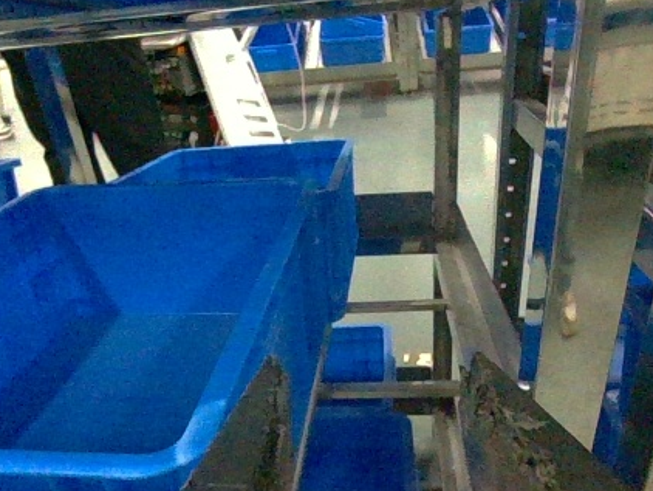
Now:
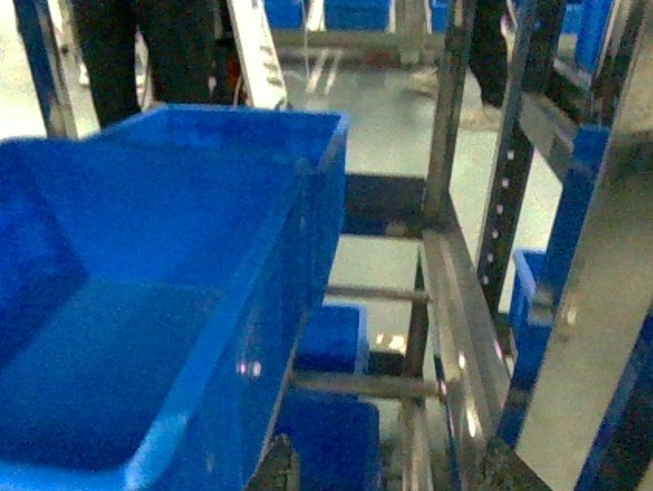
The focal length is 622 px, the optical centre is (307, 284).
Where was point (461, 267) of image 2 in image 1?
[476, 272]
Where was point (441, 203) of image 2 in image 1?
[450, 214]
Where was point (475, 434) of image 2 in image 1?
hidden
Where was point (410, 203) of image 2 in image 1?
[421, 218]
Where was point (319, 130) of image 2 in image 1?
[326, 156]
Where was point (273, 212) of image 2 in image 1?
[287, 228]
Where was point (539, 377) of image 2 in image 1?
[541, 337]
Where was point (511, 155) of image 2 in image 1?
[513, 161]
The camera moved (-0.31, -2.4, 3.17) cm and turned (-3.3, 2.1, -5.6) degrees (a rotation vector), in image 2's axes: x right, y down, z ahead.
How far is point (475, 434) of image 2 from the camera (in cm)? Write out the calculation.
Match in image 1: hidden, so can't triangulate
Depth: about 55.1 cm
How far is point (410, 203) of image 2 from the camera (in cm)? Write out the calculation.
Match in image 1: (421, 218)
Lens distortion: small
With the camera's turn undone = (421, 218) rotated by (3.3, -2.1, 5.6) degrees = (406, 192)
Shift in y = 192 - 203 = -11 px
Pixels from centre = 192 - 284 = -92 px
Depth = (focal length * move down - pixels from centre * move ahead) / shift = (622 * (-2.4) - (-92) * 3.17) / (-11) = (-1492.8 - (-291.64)) / (-11) = -1201.16 / (-11) = 109.2 cm
